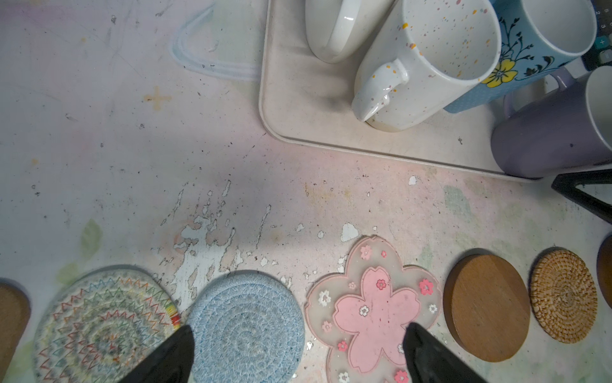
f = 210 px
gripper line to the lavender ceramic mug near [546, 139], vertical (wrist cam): 1.8 inches up
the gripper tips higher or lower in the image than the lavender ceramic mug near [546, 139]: lower
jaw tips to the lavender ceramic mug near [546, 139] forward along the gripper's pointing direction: 6.7 inches
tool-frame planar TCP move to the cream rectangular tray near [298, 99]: 0.1 inches right / 3.2 inches up
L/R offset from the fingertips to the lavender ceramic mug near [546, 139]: 10.5 inches right
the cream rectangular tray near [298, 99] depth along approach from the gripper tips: 7.9 inches
